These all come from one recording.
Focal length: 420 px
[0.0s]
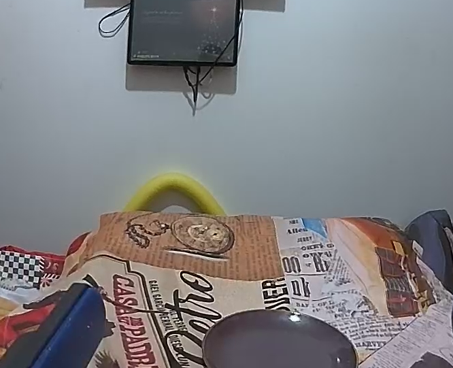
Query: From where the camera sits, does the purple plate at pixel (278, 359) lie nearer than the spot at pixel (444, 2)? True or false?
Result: true
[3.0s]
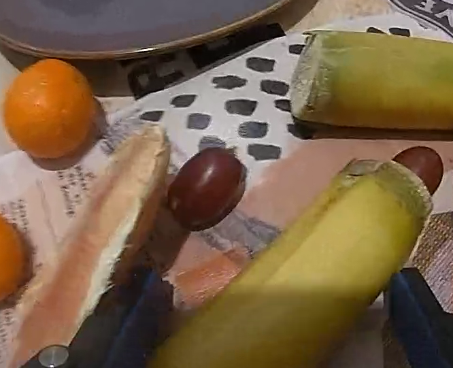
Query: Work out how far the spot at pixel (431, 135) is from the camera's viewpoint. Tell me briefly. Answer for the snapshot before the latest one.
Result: 1.65 m, roughly.
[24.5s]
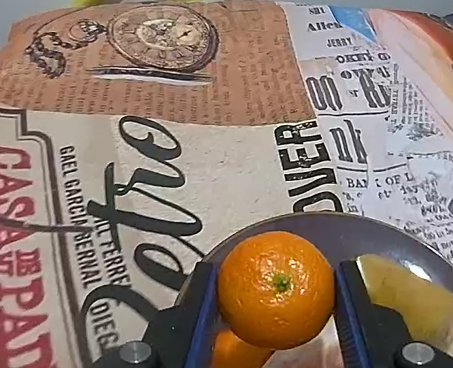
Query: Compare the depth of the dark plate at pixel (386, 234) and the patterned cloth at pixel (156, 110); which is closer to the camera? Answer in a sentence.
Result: That's the dark plate.
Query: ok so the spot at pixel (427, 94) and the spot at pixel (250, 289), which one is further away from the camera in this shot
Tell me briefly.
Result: Looks like the spot at pixel (427, 94).
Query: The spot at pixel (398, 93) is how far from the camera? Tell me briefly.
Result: Roughly 0.40 m from the viewpoint.
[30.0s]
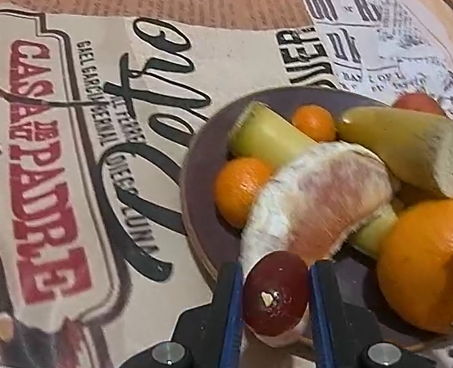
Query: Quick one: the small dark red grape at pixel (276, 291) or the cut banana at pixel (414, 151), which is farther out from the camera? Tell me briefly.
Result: the cut banana
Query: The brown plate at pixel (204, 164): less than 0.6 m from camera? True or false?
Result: true
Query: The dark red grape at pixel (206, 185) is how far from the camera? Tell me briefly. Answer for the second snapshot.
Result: 0.13 m or so.
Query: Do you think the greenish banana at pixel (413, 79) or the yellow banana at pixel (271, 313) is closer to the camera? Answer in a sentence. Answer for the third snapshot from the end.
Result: The yellow banana is closest.
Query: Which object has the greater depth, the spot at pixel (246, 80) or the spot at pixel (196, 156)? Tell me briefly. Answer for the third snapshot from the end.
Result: Probably the spot at pixel (246, 80).
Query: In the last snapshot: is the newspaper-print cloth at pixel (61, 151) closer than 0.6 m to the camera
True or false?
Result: true
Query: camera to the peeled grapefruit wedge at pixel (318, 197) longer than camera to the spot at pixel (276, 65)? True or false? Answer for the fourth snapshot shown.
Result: false
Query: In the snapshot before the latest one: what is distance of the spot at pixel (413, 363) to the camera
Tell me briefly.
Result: Around 0.07 m.
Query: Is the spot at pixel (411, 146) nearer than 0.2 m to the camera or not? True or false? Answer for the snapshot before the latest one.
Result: false
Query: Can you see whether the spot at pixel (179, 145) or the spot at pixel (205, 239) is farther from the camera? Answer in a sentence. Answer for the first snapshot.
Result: The spot at pixel (179, 145) is the farther one.
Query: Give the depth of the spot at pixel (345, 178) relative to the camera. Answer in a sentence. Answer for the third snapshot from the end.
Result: It's about 0.12 m away.
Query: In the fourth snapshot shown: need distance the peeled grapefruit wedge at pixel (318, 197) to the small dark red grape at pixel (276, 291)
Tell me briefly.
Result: Somewhere around 0.08 m.
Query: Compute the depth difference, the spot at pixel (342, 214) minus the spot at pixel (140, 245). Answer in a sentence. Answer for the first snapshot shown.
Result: The spot at pixel (342, 214) is farther by 0.94 m.
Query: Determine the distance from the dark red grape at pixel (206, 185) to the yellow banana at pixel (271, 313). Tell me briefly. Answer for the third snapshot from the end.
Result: Roughly 0.05 m in a straight line.
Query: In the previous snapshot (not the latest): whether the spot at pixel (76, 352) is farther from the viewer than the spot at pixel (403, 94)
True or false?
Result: false
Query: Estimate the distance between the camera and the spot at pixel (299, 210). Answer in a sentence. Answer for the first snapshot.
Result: It's roughly 1.68 m from the lens.
